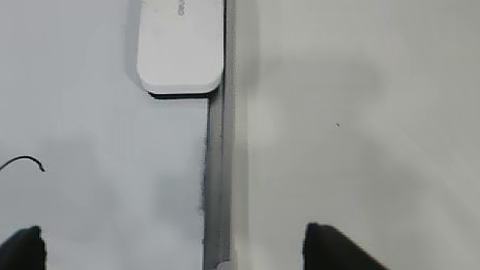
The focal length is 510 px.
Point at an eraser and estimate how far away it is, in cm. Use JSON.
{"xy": [179, 24], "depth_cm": 36.0}
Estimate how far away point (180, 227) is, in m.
0.316
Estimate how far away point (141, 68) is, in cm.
34.8
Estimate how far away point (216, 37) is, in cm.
35.2
